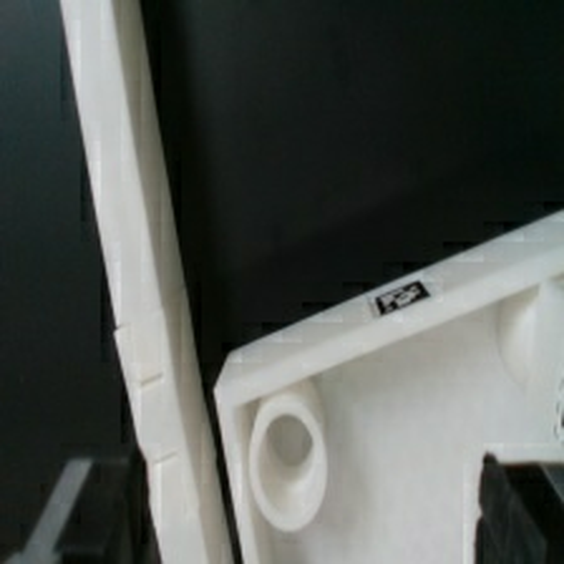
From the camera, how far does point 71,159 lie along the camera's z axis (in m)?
0.189

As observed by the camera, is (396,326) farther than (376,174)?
No

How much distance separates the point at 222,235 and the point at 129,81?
0.054 m

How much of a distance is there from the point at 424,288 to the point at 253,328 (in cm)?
7.9

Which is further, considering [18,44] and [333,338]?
[18,44]

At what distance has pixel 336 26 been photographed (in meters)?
0.177

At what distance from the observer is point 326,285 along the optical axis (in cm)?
18.7

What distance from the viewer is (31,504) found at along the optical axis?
20.7 centimetres

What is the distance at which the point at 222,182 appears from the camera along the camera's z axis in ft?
0.611

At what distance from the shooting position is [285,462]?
18.9 centimetres

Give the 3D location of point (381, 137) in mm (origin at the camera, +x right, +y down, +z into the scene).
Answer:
(43, -36, 180)

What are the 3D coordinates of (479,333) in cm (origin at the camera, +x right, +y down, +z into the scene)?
(8.8, 1.4, 18.2)

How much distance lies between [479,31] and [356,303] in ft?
0.278

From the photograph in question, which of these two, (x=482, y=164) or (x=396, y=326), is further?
(x=482, y=164)

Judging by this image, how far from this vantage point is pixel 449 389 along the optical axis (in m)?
0.185

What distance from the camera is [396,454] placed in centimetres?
19.0

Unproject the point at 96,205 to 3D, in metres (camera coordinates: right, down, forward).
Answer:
(-0.076, -0.016, 0.161)

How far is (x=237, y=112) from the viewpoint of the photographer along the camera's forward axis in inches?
7.21

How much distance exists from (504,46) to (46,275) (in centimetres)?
22.0

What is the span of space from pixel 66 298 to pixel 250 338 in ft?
0.298

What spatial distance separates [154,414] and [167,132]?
0.073m
